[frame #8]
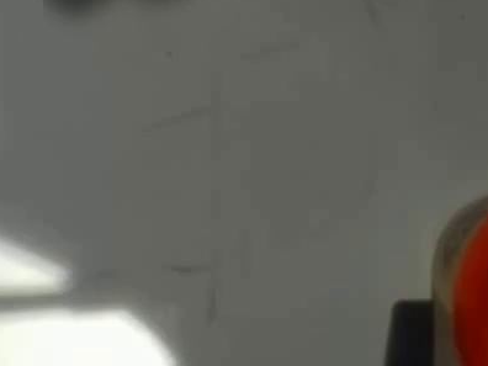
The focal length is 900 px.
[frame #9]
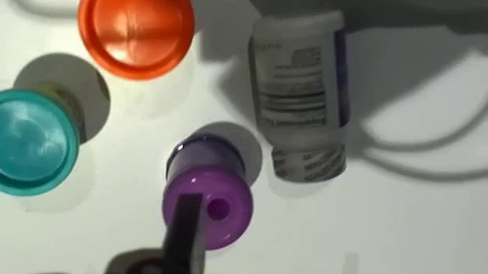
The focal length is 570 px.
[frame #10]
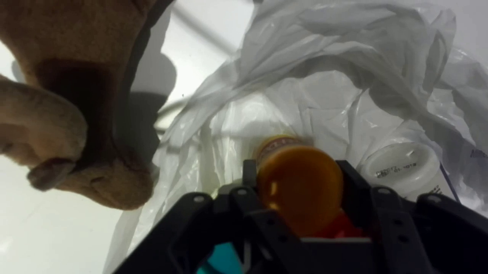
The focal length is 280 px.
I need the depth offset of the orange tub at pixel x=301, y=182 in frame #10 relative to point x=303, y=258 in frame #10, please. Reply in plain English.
The depth gap between point x=303, y=258 in frame #10 and the farther orange tub at pixel x=301, y=182 in frame #10 is 0.071m.

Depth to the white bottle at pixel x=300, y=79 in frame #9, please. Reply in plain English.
The distance between the lens and the white bottle at pixel x=300, y=79 in frame #9 is 0.272m.

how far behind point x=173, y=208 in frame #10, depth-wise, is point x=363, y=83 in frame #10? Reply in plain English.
The depth gap between point x=173, y=208 in frame #10 and the farther point x=363, y=83 in frame #10 is 0.074m.

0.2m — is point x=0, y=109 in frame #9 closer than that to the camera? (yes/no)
No.

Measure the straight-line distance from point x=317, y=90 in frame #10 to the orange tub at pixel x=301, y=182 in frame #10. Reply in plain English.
The estimated distance from the orange tub at pixel x=301, y=182 in frame #10 to point x=317, y=90 in frame #10 is 0.070m.

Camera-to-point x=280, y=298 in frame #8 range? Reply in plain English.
From the lens, point x=280, y=298 in frame #8 is about 0.206m away.

